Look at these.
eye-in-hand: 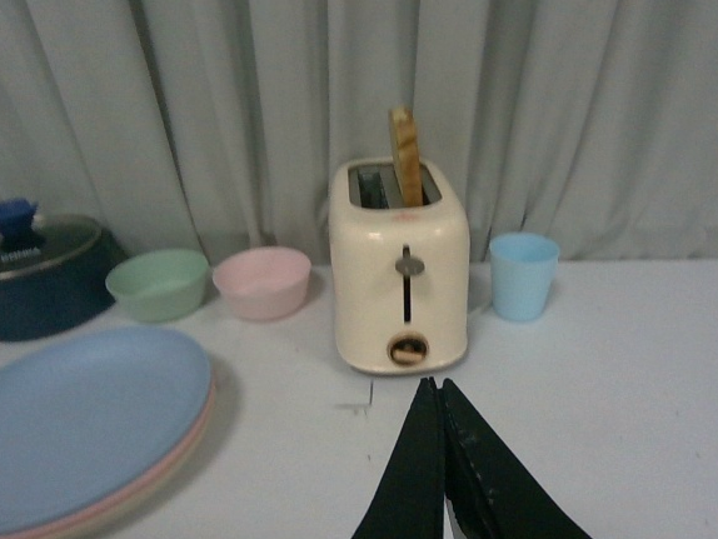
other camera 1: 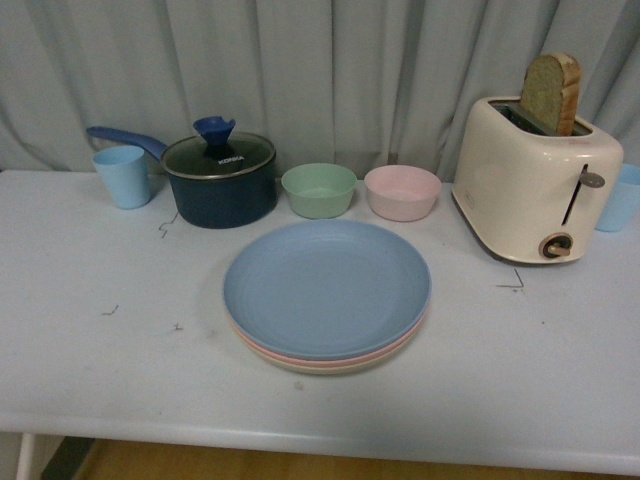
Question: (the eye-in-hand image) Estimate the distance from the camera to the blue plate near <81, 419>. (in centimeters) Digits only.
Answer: 45.8

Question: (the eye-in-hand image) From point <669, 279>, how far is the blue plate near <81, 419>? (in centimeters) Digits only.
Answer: 69.4

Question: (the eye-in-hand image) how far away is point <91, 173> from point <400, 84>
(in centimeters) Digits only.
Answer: 39.5

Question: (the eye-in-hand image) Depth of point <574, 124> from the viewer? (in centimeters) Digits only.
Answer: 56.1

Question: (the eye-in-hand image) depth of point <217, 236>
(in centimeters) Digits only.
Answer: 69.0

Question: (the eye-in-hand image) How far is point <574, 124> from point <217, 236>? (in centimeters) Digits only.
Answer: 47.5

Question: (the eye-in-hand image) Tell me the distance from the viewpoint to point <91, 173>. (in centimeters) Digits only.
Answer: 62.7

